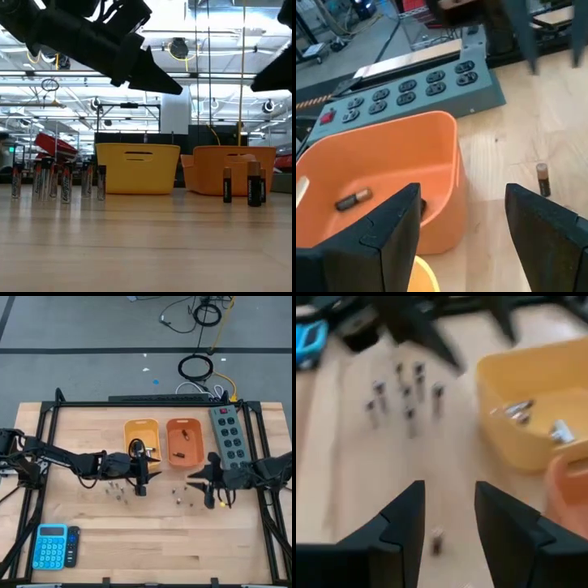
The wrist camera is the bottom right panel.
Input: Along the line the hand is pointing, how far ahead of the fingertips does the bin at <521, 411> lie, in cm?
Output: About 25.0 centimetres
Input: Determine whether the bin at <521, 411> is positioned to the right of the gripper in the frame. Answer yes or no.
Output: Yes
